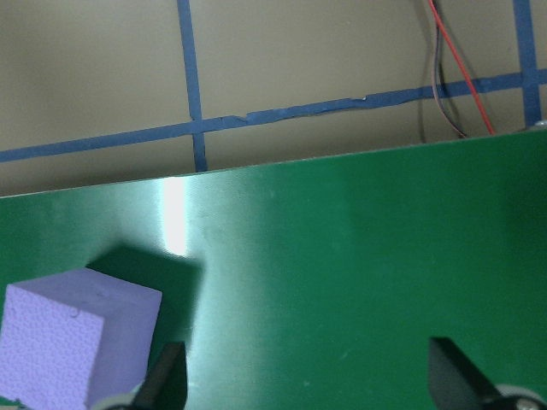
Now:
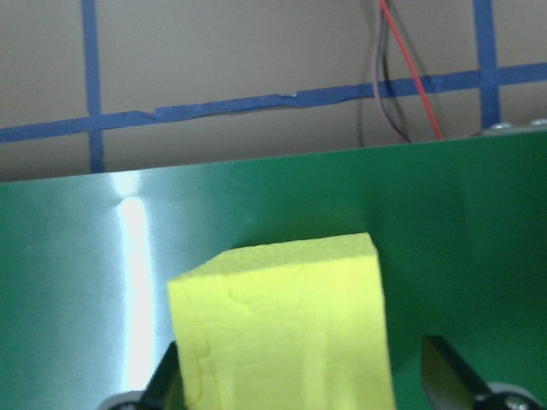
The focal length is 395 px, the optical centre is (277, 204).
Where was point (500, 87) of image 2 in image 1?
[540, 86]
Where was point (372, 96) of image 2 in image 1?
[431, 96]
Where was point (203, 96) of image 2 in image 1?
[287, 102]
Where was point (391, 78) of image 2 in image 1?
[446, 81]
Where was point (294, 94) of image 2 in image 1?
[364, 97]
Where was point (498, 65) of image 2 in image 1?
[538, 67]
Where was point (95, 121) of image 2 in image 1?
[197, 125]
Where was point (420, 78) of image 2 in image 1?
[472, 80]
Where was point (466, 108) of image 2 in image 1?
[511, 105]
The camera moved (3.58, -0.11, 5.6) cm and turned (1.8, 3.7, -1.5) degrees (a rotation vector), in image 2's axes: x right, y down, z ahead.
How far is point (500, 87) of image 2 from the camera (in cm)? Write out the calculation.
Match in image 1: (540, 86)
Lens distortion: small
Without the rotation = (540, 86) rotated by (-1.8, -3.7, 1.5) degrees = (505, 110)
Disparity in y = 110 - 87 = 23 px
Pixels from centre = 110 - 204 = -94 px
Depth = (focal length * move down - pixels from centre * move ahead) / disparity = (395 * (-0.11) - (-94) * 5.6) / 23 = (-43.45 - (-526.4)) / 23 = 482.95 / 23 = 21.0 cm
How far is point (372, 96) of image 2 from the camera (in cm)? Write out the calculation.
Match in image 1: (431, 96)
Lens distortion: small
Without the rotation = (431, 96) rotated by (-1.8, -3.7, 1.5) degrees = (404, 115)
Disparity in x = 404 - 372 = 32 px
Pixels from centre = 404 - 277 = 127 px
Depth = (focal length * move right - pixels from centre * move ahead) / disparity = (395 * 3.58 - 127 * 5.6) / 32 = (1414.1 - 711.2) / 32 = 702.9 / 32 = 22.0 cm
